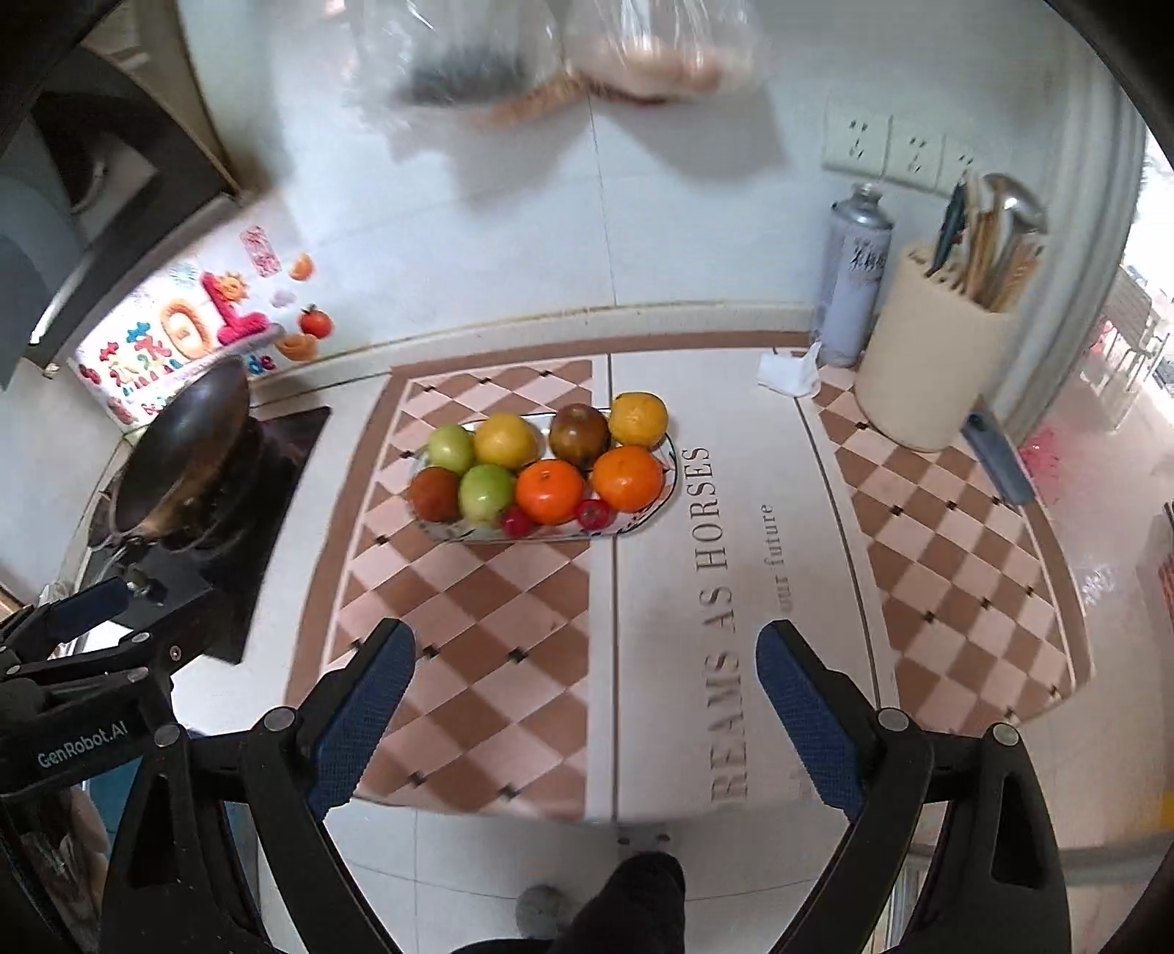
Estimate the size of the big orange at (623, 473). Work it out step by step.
Real size ~ 6.2 cm
Opposite edges: (604, 454), (653, 502)
Size in the image = sqrt((653 - 604)**2 + (502 - 454)**2) = 69 px
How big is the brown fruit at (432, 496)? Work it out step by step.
Real size ~ 5.4 cm
Opposite edges: (432, 467), (432, 522)
Size in the image = 522 - 467 = 55 px
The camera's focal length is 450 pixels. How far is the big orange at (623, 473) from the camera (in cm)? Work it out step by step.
Depth = focal length * real size / size in the image = 450 * 6.2 / 69 = 40.4 cm
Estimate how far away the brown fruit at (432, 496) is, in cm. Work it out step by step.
Depth = focal length * real size / size in the image = 450 * 5.4 / 55 = 44.2 cm
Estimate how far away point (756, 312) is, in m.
0.562
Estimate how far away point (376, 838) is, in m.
0.885
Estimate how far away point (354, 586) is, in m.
0.436
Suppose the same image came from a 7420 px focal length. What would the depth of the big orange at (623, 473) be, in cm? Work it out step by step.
Depth = focal length * real size / size in the image = 7420 * 6.2 / 69 = 666.7 cm
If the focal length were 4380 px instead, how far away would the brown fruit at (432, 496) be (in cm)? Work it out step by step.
Depth = focal length * real size / size in the image = 4380 * 5.4 / 55 = 430.0 cm
